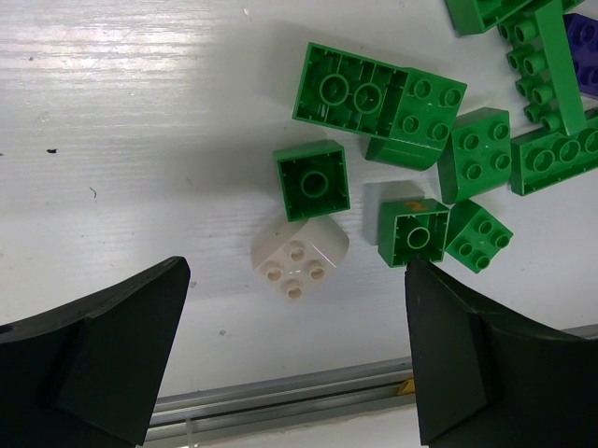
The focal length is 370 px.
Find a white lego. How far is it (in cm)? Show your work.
Pixel: (300, 254)
Edges: (270, 282), (332, 219)
Apparent size = √((332 - 270)² + (282 - 219)²) = 88 px
Physical size ≈ 4.8 cm
Distance = focal length × physical size / apparent size = 370 × 4.8 / 88 = 20.2 cm
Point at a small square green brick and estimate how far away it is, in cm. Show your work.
Pixel: (312, 170)
Edges: (282, 186), (346, 173)
Apparent size = √((346 - 282)² + (186 - 173)²) = 65 px
Physical size ≈ 3.1 cm
Distance = focal length × physical size / apparent size = 370 × 3.1 / 65 = 17.6 cm
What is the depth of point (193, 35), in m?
0.16
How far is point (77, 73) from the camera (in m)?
0.16
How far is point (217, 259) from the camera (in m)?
0.20
